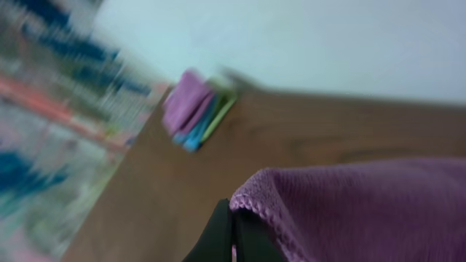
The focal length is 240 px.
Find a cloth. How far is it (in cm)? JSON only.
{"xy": [186, 102], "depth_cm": 56.9}
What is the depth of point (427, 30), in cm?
23.2
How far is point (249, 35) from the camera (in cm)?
41.3
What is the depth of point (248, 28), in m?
0.400
